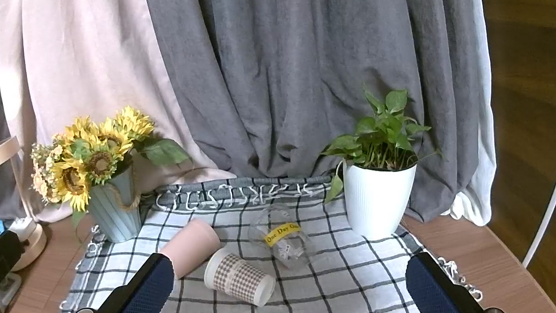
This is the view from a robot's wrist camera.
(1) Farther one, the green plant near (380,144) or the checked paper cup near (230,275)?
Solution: the green plant
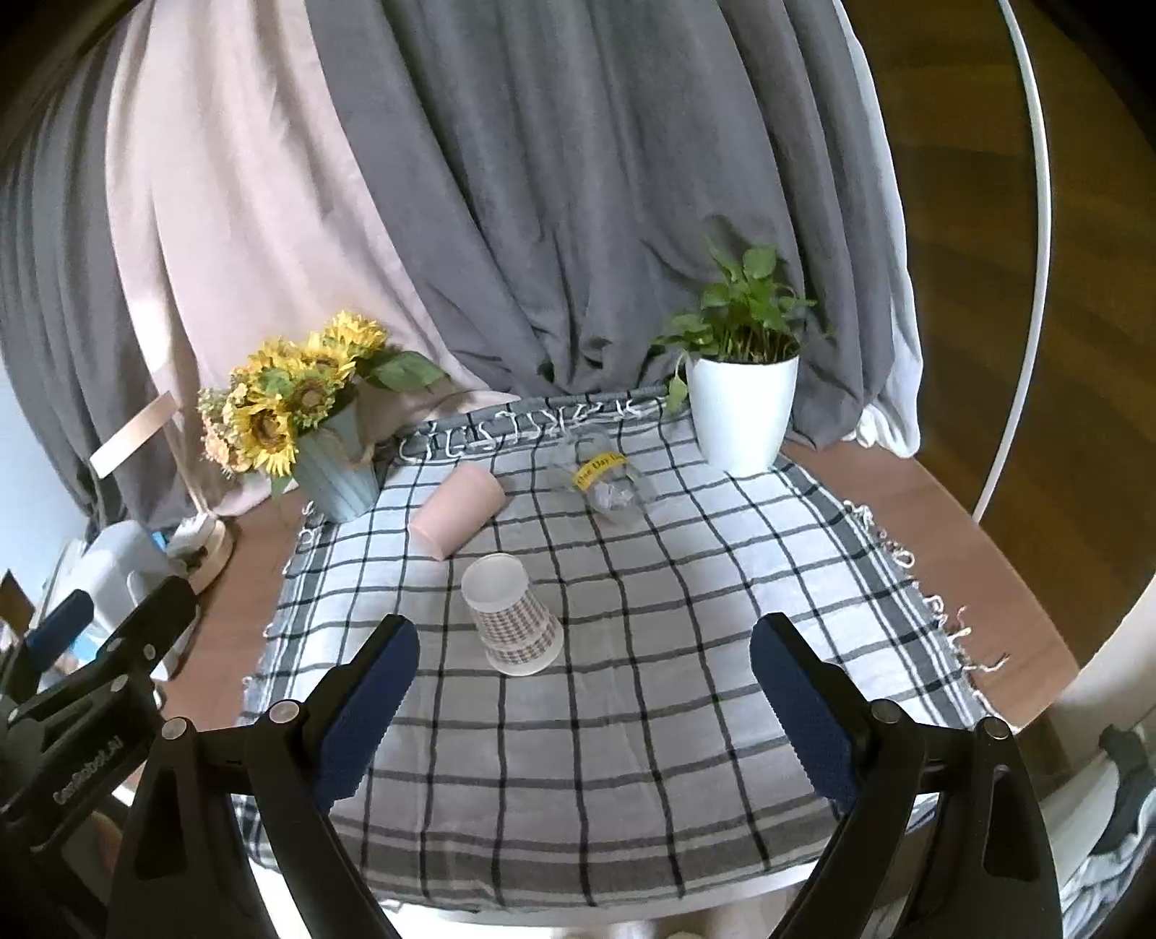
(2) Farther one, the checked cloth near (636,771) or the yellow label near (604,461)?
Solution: the yellow label
